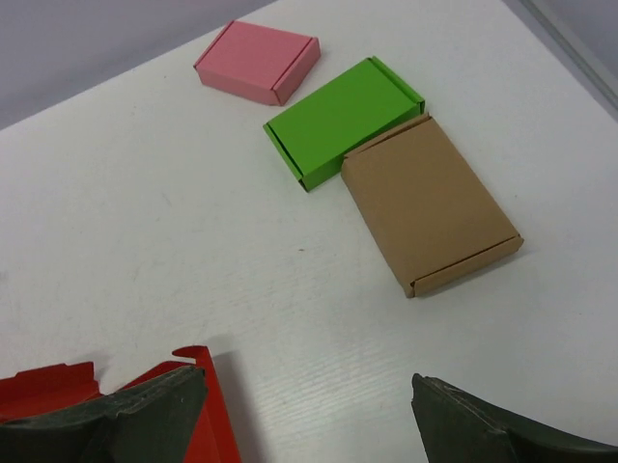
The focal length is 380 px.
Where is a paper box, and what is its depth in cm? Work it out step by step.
Position in the image: (258, 63)
Opposite edges: (248, 99), (264, 27)
Span in the image = sqrt((264 - 248)^2 + (99 - 27)^2) = 74 px
True span: about 8.5 cm
Distance = focal length * true span / span in the image = 380 * 8.5 / 74 = 43.6 cm
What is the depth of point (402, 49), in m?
0.382
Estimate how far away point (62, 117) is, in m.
0.502
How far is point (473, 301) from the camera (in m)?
0.267
